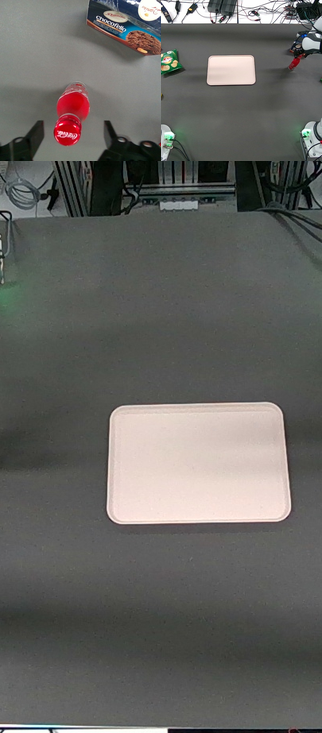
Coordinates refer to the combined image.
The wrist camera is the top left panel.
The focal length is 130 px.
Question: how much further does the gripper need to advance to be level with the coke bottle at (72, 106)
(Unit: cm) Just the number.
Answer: 1

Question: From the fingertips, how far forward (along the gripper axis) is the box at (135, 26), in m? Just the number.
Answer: 0.07

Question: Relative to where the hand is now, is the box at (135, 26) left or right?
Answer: right

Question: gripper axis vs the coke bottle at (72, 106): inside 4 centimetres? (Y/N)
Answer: Y.

